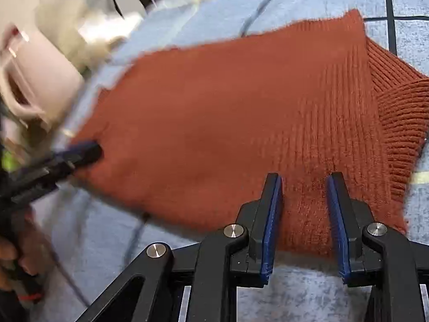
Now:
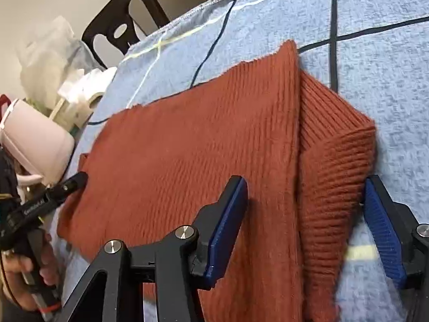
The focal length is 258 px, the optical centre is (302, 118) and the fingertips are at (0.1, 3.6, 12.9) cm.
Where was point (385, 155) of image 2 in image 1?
out of view
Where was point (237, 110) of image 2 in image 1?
[304, 57]
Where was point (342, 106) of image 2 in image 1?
[405, 66]
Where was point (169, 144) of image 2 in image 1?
[217, 82]
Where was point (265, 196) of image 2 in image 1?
[346, 121]
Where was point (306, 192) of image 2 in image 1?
[383, 122]
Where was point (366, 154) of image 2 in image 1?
out of view
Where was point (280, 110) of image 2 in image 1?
[354, 59]
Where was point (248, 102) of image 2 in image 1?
[317, 51]
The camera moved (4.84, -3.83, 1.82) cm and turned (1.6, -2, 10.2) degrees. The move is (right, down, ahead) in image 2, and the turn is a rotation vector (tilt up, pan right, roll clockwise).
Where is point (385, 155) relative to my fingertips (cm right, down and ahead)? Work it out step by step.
Same point in image 1: out of view, so can't triangulate
Estimated depth ≈ 12.8 cm
Right of the camera ≈ 4.3 cm
Down from the camera ≈ 2.0 cm
Offset = (right, down, depth) - fingertips = (4.3, 2.0, 12.8) - (0.1, 3.6, 12.9) = (4.2, -1.6, -0.1) cm
Between the fingers? maybe
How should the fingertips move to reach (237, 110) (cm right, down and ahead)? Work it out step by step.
Same point in image 1: (304, 57)
Lens distortion: small
With the camera's turn undone = (304, 57) rotated by (-1.6, 2, -10.2) degrees = (303, 64)
Parallax in x = 303 - 237 = 66 px
Pixels from centre = 303 - 302 = 1 px
Depth = (focal length · move right - pixels from centre · move ahead) / parallax = (258 · 4.84 - 1 · 1.82) / 66 = (1248.72 - 1.82) / 66 = 1246.9 / 66 = 18.9 cm
Right of the camera = (x - centre x) · depth / focal length = (237 - 302) · 18.9 / 258 = -4.8 cm
Down from the camera = (y - centre y) · depth / focal length = (110 - 118) · 18.9 / 258 = -0.6 cm
Offset = (right, down, depth) - fingertips = (-4.8, -0.6, 18.9) - (0.1, 3.6, 12.9) = (-4.9, -4.2, 6.0) cm
Between the fingers? no
